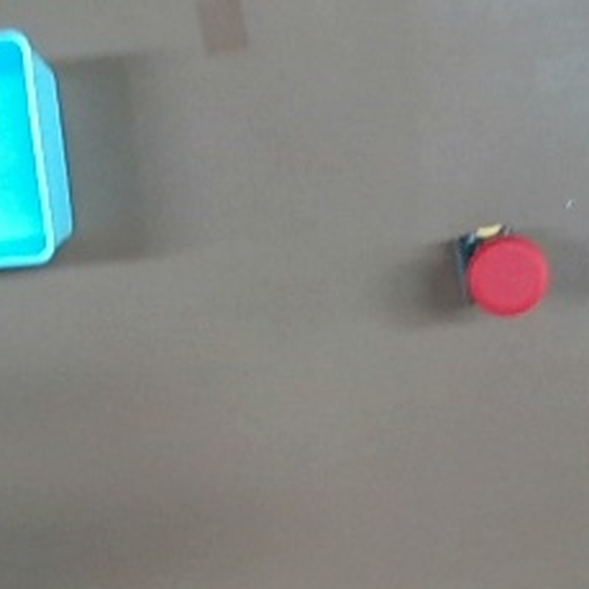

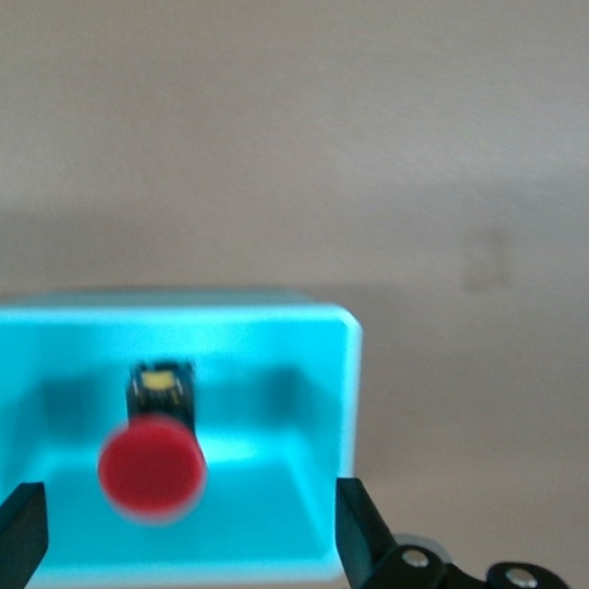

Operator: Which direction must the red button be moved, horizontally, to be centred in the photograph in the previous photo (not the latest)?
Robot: Left
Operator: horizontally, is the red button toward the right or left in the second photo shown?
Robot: Left
